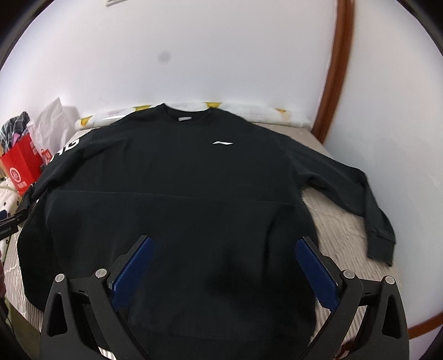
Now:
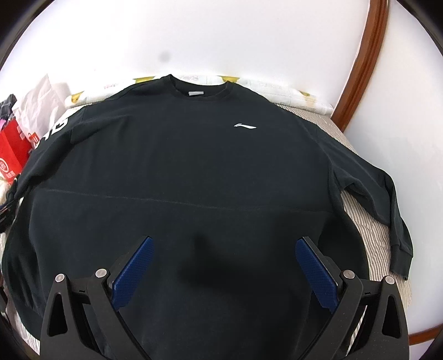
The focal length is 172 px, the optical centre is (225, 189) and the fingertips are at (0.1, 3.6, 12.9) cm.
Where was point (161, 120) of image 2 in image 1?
[155, 140]
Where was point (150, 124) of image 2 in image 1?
[147, 144]
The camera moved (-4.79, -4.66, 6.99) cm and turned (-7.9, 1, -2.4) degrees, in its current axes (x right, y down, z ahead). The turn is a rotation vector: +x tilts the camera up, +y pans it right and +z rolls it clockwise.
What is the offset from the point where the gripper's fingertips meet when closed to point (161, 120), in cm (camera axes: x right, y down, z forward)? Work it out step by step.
Match in image 1: (155, 140)
Lens distortion: too large to triangulate
Depth ≈ 29.7 cm
Right of the camera ≈ -12.3 cm
Down from the camera ≈ -13.4 cm
From the fingertips = (right, down, depth) - fingertips = (-12.3, -13.4, 29.7) - (0.1, 3.6, 12.9) = (-12.4, -17.0, 16.8) cm
Between the fingers? no
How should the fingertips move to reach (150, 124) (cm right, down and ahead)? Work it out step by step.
Match in image 1: (147, 144)
Lens distortion: too large to triangulate
Depth ≈ 28.4 cm
Right of the camera ≈ -14.0 cm
Down from the camera ≈ -12.1 cm
From the fingertips = (right, down, depth) - fingertips = (-14.0, -12.1, 28.4) - (0.1, 3.6, 12.9) = (-14.1, -15.7, 15.5) cm
Between the fingers? no
